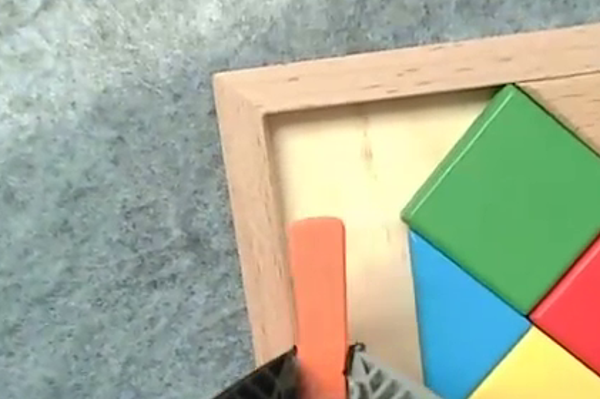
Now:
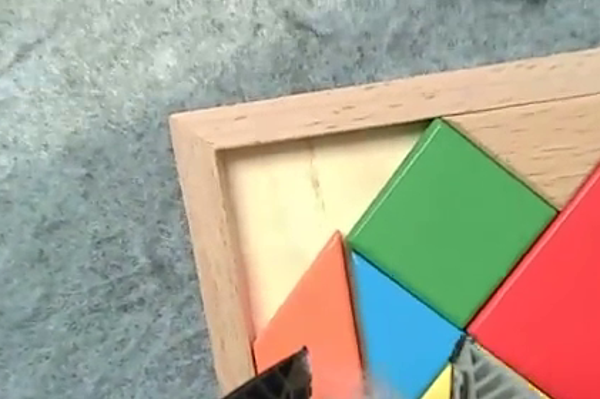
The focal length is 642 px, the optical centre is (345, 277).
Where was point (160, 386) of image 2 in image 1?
[192, 369]
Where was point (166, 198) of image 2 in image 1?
[203, 166]
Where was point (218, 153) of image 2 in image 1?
[266, 117]
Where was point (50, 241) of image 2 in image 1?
[76, 210]
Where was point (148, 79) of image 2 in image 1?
[189, 33]
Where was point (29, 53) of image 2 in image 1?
[57, 1]
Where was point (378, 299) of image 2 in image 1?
[435, 281]
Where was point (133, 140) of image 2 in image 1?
[169, 101]
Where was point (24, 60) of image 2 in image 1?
[52, 9]
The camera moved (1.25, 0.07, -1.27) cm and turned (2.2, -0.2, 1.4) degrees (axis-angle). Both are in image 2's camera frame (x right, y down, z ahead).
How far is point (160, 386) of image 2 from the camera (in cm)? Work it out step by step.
In image 1: (192, 369)
Lens distortion: small
With the camera's turn undone = (192, 369) rotated by (-2.2, 0.2, -1.4) degrees = (196, 398)
Parallax in x = 196 - 160 = 36 px
Pixels from centre = 196 - 345 = -149 px
Depth = (focal length * move right - pixels from centre * move ahead) / parallax = (642 * 1.25 - (-149) * (-1.27)) / 36 = (802.5 - 189.23) / 36 = 613.27 / 36 = 17.0 cm
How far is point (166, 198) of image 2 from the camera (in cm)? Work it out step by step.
In image 1: (203, 166)
Lens distortion: small
With the camera's turn undone = (203, 166) rotated by (-2.2, 0.2, -1.4) degrees = (204, 195)
Parallax in x = 204 - 166 = 38 px
Pixels from centre = 204 - 345 = -141 px
Depth = (focal length * move right - pixels from centre * move ahead) / parallax = (642 * 1.25 - (-141) * (-1.27)) / 38 = (802.5 - 179.07) / 38 = 623.43 / 38 = 16.4 cm
